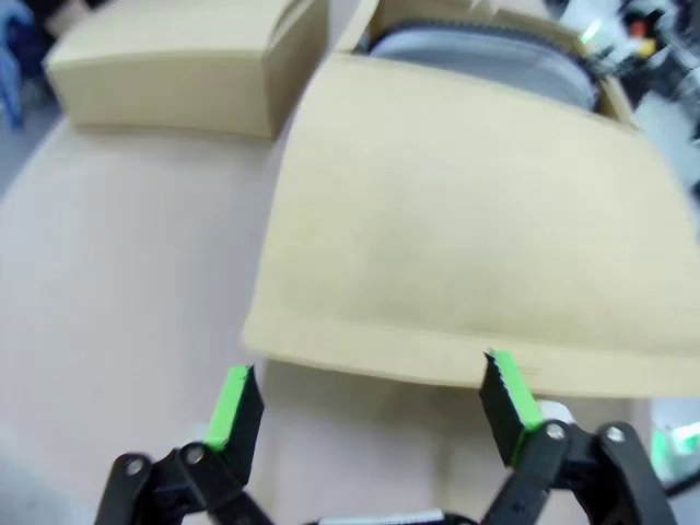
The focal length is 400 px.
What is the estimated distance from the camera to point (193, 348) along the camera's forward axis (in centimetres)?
23.1

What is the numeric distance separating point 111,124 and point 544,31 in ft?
1.535

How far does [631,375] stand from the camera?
0.147 metres

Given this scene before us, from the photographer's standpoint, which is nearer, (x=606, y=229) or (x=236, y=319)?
(x=606, y=229)

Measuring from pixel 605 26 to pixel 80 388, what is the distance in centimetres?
105.5

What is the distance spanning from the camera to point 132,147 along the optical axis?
0.315 meters

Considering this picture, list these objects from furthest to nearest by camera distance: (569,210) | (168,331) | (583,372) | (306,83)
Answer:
1. (306,83)
2. (168,331)
3. (569,210)
4. (583,372)

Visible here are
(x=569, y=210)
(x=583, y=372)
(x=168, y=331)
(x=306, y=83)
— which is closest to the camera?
(x=583, y=372)

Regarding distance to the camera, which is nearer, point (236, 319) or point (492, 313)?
point (492, 313)

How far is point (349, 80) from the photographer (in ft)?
0.753

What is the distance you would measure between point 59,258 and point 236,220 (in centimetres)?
15.3

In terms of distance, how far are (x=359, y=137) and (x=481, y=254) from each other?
3.50 inches

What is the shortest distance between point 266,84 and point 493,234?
0.662 feet

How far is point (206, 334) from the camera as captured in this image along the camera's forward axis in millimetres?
236

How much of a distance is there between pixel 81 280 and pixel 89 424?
0.355 ft

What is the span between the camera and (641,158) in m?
0.210

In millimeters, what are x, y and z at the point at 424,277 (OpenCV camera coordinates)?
(33, 4, 172)

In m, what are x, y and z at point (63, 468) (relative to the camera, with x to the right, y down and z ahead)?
(-0.183, 0.128, 0.182)

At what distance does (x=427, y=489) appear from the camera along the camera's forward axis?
0.197m

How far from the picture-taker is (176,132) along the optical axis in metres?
0.324

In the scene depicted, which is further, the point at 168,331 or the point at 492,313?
the point at 168,331

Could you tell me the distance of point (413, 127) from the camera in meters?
0.208

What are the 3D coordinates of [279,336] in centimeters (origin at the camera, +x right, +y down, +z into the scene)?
(-3.0, 2.9, 16.7)
